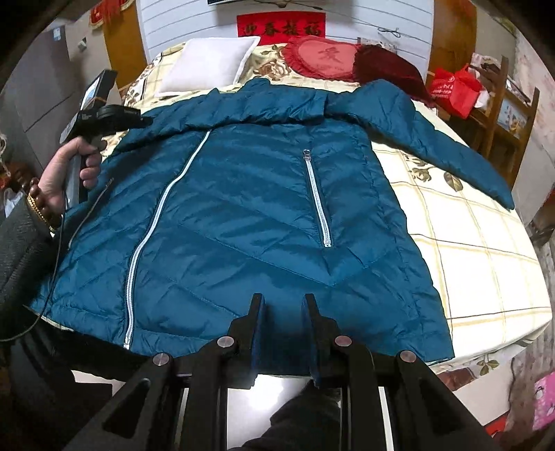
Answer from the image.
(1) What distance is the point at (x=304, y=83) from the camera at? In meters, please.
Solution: 0.621 meters.
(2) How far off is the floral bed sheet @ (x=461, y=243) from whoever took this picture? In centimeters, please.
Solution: 19.9 centimeters.
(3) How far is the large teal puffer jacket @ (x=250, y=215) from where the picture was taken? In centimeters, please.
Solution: 20.1 centimeters.
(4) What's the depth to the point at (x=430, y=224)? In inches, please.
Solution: 8.4 inches.
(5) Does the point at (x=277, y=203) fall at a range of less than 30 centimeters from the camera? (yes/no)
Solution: Yes.
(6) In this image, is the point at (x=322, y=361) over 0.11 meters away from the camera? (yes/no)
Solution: No.
